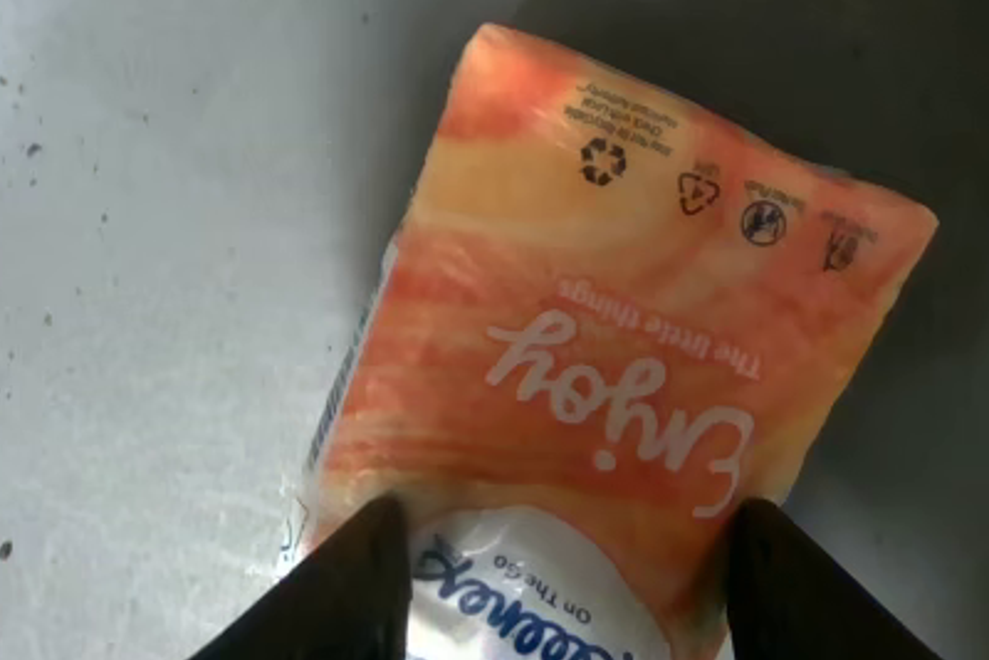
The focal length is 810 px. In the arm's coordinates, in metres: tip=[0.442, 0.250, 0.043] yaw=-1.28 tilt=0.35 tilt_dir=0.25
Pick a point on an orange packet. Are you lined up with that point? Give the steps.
Orange packet: at (646, 273)
Going straight down, the gripper lands at: (554, 543)
Offset right in the image ~ 0.009 m
Offset up in the image ~ 0.034 m
Image right, in the arm's axes = (cos(yaw), sin(yaw)) = (cos(-1.28), sin(-1.28)) = (0.287, -0.958)
Image up, in the arm's axes = (-sin(yaw), cos(yaw)) = (0.958, 0.287)
Move = offset right * image right + offset up * image up = 0.009 * (0.287, -0.958) + 0.034 * (0.958, 0.287) = (0.035, 0.001) m
Target = tip + move = (0.442, 0.250) + (0.035, 0.001) = (0.477, 0.251) m
Length of the move = sqrt(0.035**2 + 0.001**2) = 0.035 m
Lined up (within 0.02 m)? 0.035 >= 0.02, so no
